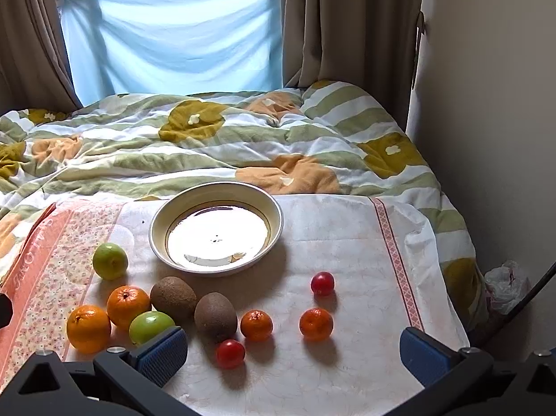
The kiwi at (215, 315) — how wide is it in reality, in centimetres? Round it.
About 5 centimetres, judging by the image.
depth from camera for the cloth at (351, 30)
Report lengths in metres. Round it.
Looks like 1.15 metres.
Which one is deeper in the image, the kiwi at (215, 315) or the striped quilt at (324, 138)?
That would be the striped quilt.
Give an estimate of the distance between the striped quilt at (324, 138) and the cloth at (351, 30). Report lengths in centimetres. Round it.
Looks like 60 centimetres.
